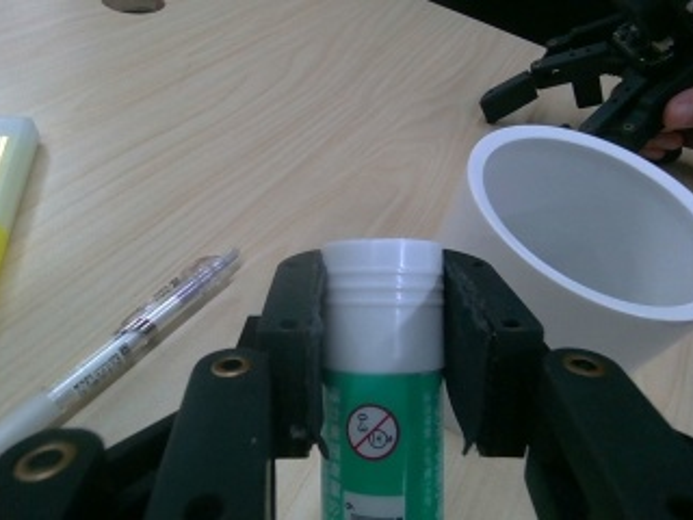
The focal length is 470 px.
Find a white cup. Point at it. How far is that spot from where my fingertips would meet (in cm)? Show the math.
Where the fingertips would meet: pixel (378, 287), depth ~ 11.2 cm
White cup: pixel (592, 245), depth ~ 18.7 cm
Ahead = object depth - fingertip depth = 18.7 - 11.2 = 7.5 cm
Right of the fingertips ~ 9.3 cm
Down from the fingertips ~ -1.2 cm
Total distance = sqrt(ahead**2 + right**2 + down**2) = sqrt(7.5**2 + 9.3**2 + (-1.2)**2) = 12.0 cm
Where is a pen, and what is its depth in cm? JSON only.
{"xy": [94, 367], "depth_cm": 17.1}
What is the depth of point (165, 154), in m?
0.269
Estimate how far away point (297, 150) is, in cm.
29.3
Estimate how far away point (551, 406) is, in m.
0.066
